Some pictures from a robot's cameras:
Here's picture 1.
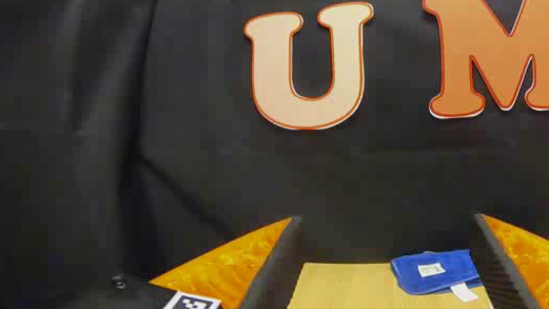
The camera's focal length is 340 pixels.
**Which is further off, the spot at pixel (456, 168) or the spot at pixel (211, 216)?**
The spot at pixel (211, 216).

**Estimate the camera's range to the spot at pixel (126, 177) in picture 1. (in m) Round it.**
0.83 m.

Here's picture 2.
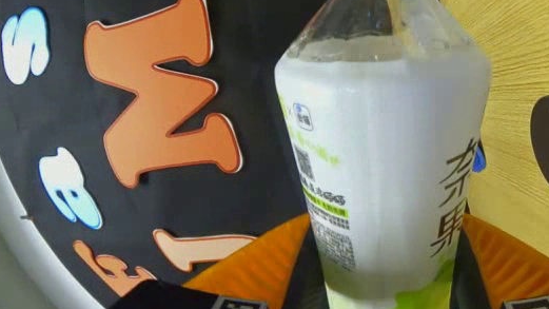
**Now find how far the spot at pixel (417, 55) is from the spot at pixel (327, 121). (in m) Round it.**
0.03 m.

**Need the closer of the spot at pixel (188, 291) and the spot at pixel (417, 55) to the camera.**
The spot at pixel (417, 55).

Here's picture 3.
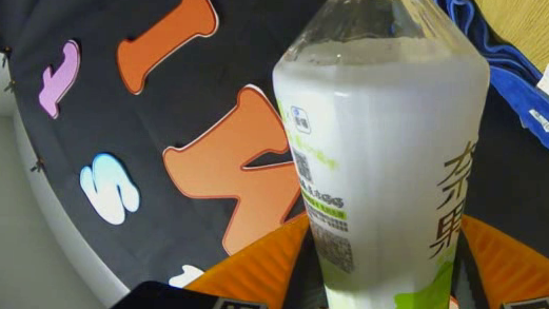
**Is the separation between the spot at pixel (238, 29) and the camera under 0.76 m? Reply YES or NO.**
YES.

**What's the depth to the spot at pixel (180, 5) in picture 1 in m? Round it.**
0.78 m.

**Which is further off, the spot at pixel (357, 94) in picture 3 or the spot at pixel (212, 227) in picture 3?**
The spot at pixel (212, 227) in picture 3.

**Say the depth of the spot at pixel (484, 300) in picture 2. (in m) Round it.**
0.08 m.

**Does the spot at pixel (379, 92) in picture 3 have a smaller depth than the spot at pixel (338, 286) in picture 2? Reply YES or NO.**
YES.

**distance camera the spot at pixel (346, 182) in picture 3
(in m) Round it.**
0.08 m.

